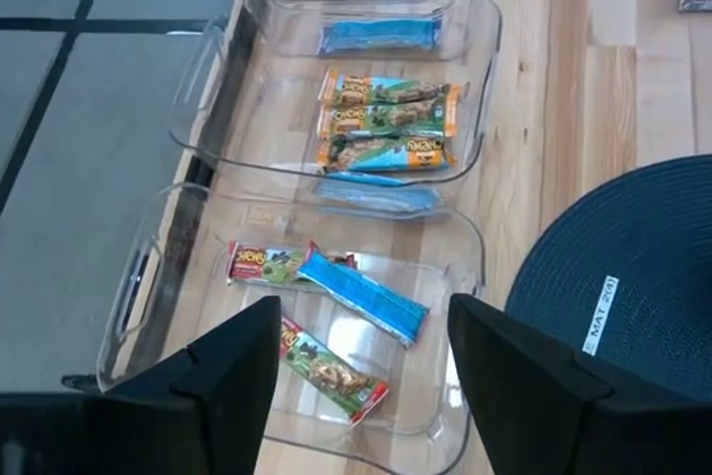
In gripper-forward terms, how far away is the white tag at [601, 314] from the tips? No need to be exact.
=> 0.20 m.
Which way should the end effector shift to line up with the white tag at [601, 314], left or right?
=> Right.
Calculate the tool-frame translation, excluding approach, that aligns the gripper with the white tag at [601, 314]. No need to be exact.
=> Right by 0.21 m; down by 0.12 m.
